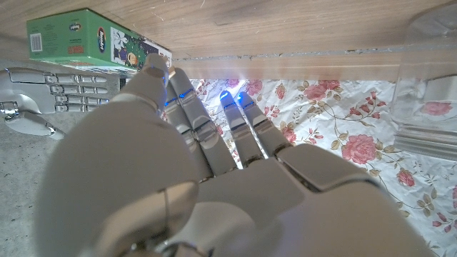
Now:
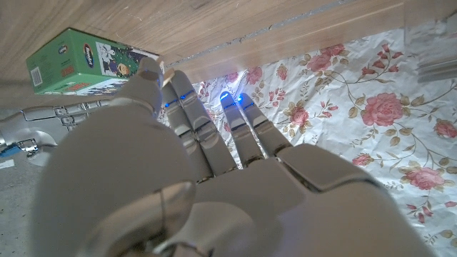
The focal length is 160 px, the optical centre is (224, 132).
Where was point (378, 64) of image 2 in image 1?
[364, 108]
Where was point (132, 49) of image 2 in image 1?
[144, 40]
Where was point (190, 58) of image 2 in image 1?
[198, 59]
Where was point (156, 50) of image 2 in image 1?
[168, 45]
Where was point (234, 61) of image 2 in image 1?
[238, 71]
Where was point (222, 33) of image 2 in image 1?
[235, 48]
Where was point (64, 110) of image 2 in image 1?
[55, 78]
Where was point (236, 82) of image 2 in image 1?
[236, 89]
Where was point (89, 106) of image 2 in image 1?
[83, 79]
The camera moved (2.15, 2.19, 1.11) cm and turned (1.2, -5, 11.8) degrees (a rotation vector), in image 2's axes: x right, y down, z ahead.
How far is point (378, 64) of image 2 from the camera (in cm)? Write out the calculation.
Match in image 1: (364, 108)
Lens distortion: small, but non-square pixels can throw off triangulation
Depth by eye ≈ 41.9 cm
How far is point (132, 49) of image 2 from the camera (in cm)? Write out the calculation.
Match in image 1: (144, 40)
Lens distortion: small, but non-square pixels can throw off triangulation
Depth by eye ≈ 27.9 cm
